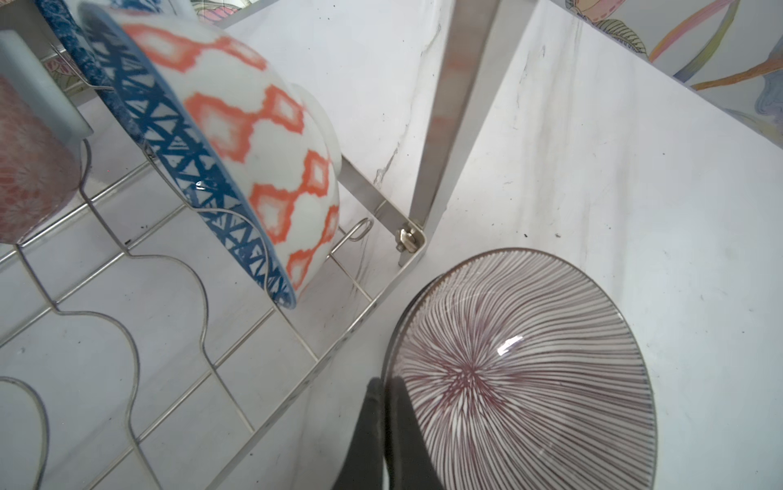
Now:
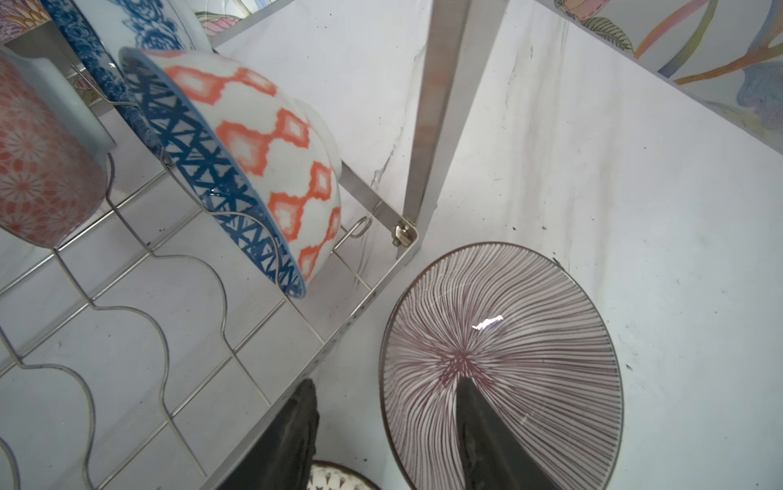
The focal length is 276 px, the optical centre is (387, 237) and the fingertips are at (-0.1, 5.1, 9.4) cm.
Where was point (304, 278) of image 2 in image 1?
[294, 286]
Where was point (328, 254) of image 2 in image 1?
[324, 258]
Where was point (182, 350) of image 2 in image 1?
[157, 363]
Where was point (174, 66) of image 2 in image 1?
[138, 24]
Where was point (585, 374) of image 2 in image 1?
[613, 406]
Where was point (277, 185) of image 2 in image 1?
[261, 175]
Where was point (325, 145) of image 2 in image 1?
[323, 133]
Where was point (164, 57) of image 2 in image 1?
[128, 15]
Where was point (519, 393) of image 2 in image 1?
[532, 417]
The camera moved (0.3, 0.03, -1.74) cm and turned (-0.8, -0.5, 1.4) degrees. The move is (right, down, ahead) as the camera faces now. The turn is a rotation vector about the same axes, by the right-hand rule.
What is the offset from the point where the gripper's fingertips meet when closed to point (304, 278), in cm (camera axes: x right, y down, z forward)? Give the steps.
Same point in image 1: (294, 286)
Lens distortion: small
With the camera's turn undone = (294, 286) rotated by (0.8, 0.5, -1.4) degrees = (298, 284)
Shift in x = 298 - 304 = -6 px, too small to triangulate
Depth ≈ 11.6 cm
Right of the camera = (x - centre x) * depth / focal length = (304 - 387) * 11.6 / 276 = -3.5 cm
Down from the camera = (y - centre y) * depth / focal length = (278 - 237) * 11.6 / 276 = 1.7 cm
Offset = (right, down, depth) - fingertips = (-3.5, 1.7, 11.6) - (-0.1, 5.1, 9.4) = (-3.4, -3.4, 2.2) cm
Would the fingertips close on that exact spot? no
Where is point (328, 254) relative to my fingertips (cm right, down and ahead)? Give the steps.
Same point in image 1: (324, 258)
Lens distortion: small
With the camera's turn undone = (324, 258) rotated by (0.8, 0.5, -1.4) degrees = (327, 256)
Shift in y = 256 - 254 = 2 px, too small to triangulate
Depth ≈ 13.1 cm
Right of the camera = (x - centre x) * depth / focal length = (328 - 387) * 13.1 / 276 = -2.8 cm
Down from the camera = (y - centre y) * depth / focal length = (254 - 237) * 13.1 / 276 = 0.8 cm
Offset = (right, down, depth) - fingertips = (-2.8, 0.8, 13.1) - (-0.1, 5.1, 9.4) = (-2.7, -4.3, 3.7) cm
Would the fingertips close on that exact spot? no
